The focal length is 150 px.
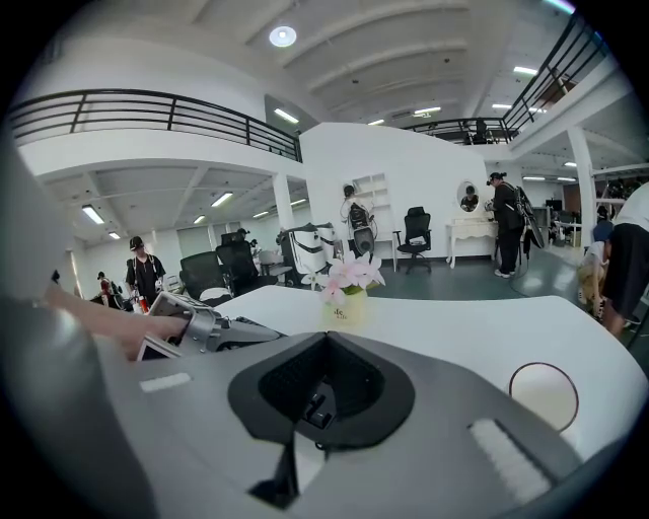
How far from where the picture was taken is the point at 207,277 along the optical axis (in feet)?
5.02

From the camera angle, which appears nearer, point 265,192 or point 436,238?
point 436,238

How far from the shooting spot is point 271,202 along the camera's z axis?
5082 millimetres

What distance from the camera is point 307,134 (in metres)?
3.14

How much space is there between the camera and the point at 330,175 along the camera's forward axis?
10.316 ft

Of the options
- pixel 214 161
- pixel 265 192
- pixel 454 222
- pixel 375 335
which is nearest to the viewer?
pixel 375 335

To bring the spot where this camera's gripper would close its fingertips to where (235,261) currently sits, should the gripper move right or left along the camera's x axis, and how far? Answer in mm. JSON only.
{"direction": "left", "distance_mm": 1151}

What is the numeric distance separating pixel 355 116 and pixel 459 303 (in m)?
7.44

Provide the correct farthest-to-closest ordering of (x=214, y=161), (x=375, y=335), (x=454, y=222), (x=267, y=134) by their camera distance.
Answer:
(x=267, y=134) > (x=454, y=222) > (x=214, y=161) > (x=375, y=335)

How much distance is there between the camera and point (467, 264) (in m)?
2.08

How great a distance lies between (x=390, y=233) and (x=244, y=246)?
7.874 ft

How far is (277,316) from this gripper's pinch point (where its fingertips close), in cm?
38.3

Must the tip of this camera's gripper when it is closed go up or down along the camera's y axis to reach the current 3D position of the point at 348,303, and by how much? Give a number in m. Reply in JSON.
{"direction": "down", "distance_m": 0.054}

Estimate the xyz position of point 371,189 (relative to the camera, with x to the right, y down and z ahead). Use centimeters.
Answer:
(87.6, -134.4, 278.2)

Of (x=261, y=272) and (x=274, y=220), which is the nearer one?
(x=261, y=272)

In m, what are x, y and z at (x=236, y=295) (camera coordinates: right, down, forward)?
(-0.999, 0.420, 1.531)

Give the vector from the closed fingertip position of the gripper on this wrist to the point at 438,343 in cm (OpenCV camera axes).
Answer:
(22.1, 11.1, 12.6)

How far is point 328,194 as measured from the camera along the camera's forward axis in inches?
128.70

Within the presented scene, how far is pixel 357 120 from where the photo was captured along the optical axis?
16.372 feet

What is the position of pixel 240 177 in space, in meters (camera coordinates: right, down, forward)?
(-1.933, -1.797, 2.951)

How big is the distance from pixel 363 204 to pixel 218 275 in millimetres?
2720

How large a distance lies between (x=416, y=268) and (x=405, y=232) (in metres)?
0.71

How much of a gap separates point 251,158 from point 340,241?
7.450ft

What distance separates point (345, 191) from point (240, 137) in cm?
228.9

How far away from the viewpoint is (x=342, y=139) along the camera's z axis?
282.0cm

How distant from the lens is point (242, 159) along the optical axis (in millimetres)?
2153
